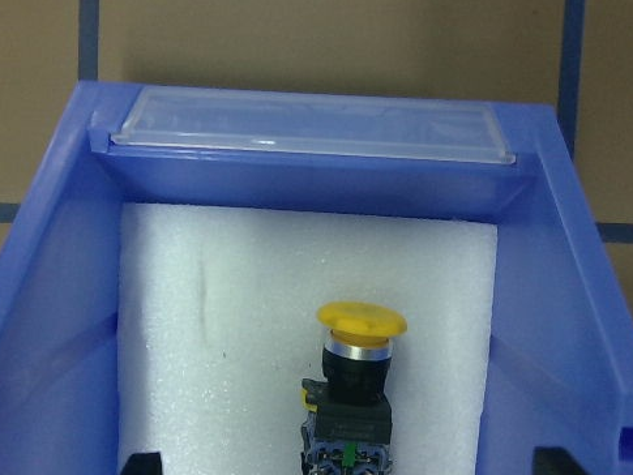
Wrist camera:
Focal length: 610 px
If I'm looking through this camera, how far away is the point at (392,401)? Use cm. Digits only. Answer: 28.2
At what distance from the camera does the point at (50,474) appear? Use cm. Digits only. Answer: 21.5
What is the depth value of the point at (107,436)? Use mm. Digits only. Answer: 271
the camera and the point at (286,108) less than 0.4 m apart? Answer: yep
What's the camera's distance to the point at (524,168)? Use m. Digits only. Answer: 0.240
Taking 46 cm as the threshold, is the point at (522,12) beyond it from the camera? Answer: nope
